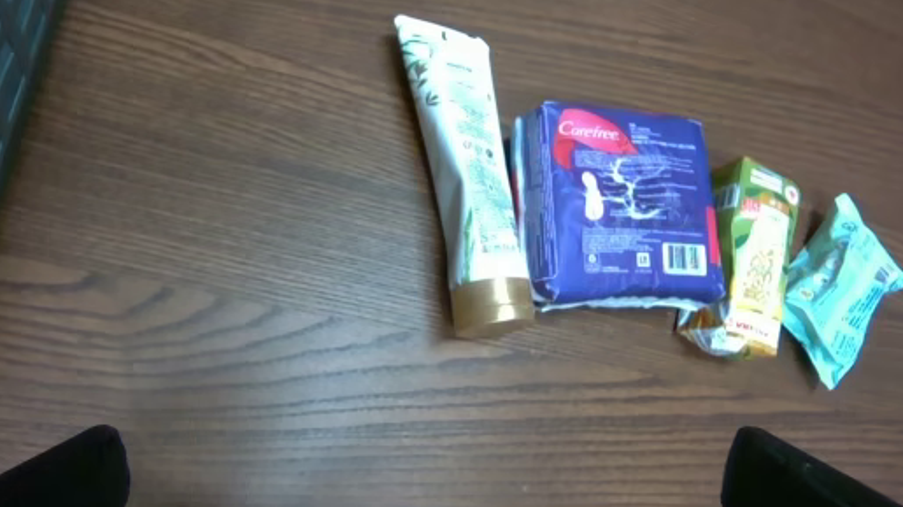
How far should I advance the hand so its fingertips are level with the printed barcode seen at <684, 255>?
The printed barcode seen at <684, 255>: 0.246 m.

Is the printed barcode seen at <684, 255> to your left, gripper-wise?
no

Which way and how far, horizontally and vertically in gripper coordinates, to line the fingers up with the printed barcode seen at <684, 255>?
Move 0.166 m to the right and 0.081 m down.

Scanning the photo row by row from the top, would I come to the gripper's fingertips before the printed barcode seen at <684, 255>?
No.

